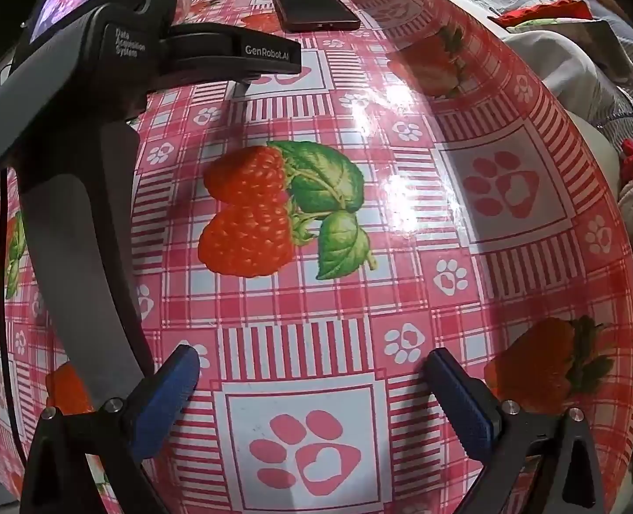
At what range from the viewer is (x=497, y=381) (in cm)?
10.8

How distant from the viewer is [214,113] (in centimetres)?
15.6

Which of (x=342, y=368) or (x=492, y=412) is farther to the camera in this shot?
(x=342, y=368)

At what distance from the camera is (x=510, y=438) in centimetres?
4.8

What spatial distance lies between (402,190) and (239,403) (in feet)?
0.446

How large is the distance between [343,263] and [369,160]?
0.208 ft

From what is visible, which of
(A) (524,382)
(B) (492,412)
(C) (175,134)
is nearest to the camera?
(B) (492,412)

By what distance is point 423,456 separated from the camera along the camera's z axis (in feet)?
0.325

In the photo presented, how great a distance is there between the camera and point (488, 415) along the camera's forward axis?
0.194 ft

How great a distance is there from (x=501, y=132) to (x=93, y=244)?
0.696 feet

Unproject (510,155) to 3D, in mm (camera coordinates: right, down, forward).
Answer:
(117, -63, 124)

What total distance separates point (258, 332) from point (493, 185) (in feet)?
0.501

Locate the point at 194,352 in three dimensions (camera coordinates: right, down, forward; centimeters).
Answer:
(-5.4, 4.2, 10.5)

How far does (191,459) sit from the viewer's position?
0.312 feet

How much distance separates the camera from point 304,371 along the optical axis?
0.112m

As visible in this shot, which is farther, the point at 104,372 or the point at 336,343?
the point at 336,343

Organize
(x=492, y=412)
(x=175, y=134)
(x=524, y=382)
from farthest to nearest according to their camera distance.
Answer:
1. (x=175, y=134)
2. (x=524, y=382)
3. (x=492, y=412)

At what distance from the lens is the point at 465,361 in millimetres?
114

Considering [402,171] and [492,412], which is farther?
[402,171]

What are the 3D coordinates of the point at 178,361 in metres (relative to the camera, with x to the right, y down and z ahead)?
(-0.055, 0.041, 0.091)

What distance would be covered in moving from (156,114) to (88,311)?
0.163m

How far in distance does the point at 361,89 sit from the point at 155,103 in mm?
160

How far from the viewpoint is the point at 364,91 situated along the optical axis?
164 millimetres
